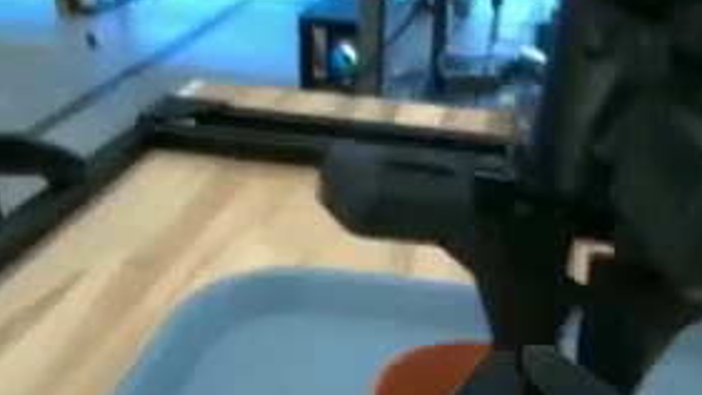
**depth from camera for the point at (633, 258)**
21.7 cm

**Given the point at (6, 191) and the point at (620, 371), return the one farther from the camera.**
the point at (6, 191)

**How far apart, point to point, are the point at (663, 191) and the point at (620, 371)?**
6.9 cm

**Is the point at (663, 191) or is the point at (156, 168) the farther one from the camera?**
the point at (156, 168)

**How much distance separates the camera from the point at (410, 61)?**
257.5 cm

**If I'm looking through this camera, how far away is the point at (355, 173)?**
22.0 cm

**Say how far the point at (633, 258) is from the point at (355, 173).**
8.0 cm

